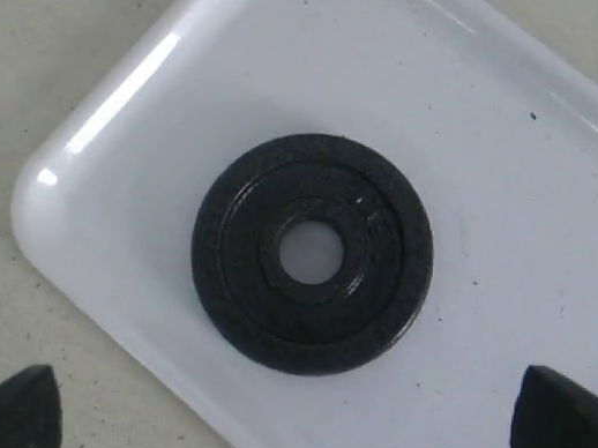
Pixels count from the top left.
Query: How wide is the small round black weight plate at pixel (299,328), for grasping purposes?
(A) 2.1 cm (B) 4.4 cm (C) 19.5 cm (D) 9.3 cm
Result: D
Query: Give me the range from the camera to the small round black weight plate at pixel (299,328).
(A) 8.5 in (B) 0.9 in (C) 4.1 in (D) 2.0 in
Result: A
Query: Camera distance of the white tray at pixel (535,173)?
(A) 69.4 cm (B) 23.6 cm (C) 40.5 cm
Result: B
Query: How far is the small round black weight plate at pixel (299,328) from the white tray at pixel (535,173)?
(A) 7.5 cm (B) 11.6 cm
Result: B
